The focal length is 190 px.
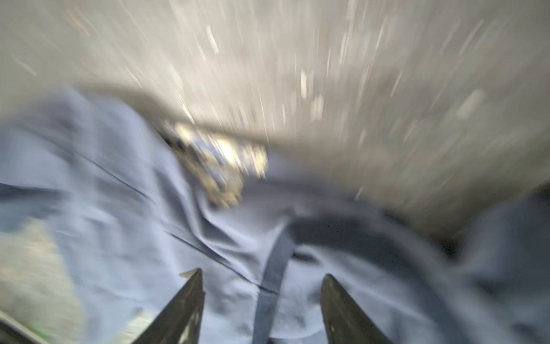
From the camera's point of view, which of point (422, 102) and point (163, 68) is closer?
point (422, 102)

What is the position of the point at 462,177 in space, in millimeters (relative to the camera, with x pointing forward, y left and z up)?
(151, -156, -4)

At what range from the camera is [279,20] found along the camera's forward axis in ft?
0.629

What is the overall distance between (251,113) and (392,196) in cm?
14.9

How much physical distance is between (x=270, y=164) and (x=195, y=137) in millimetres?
92

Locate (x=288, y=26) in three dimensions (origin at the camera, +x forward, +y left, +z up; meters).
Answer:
(0.189, -0.024, 0.133)

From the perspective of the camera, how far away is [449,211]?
0.153m

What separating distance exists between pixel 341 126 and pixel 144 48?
0.817 ft

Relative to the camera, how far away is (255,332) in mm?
189

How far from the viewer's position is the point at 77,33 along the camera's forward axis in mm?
272

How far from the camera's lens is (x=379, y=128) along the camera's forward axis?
0.548 ft

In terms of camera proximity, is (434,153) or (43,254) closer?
(434,153)

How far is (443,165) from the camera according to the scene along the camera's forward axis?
0.507ft

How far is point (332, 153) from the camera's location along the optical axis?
7.00 inches

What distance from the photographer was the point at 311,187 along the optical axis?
183 millimetres

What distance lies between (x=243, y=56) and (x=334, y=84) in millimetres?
97

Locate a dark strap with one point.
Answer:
(273,268)

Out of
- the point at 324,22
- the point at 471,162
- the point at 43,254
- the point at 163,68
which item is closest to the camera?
the point at 471,162
